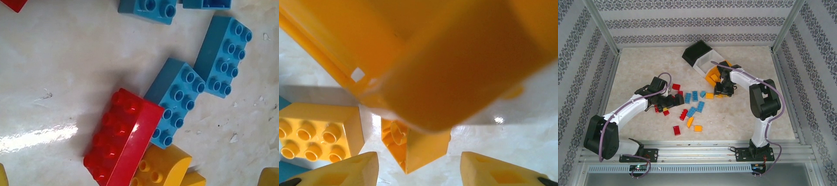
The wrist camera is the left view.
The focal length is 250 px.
What's the minimum gripper opening that fits around the red eight-stud brick located at (123, 138)?
3.8 cm
distance from camera to the red eight-stud brick located at (123, 138)?
16.2 cm
I'd like the real length of the red eight-stud brick located at (123, 138), please.
6.3 cm
